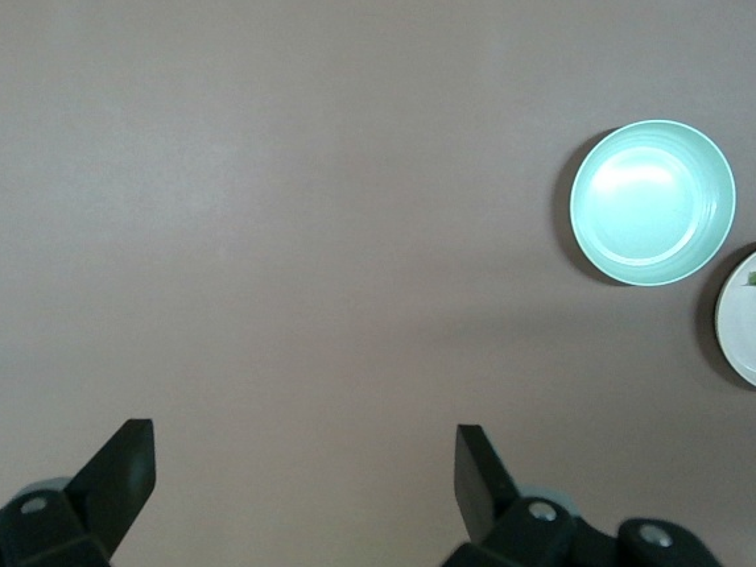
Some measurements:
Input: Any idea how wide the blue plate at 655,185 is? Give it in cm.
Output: 19.8 centimetres
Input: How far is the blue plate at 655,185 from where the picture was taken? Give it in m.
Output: 0.626 metres
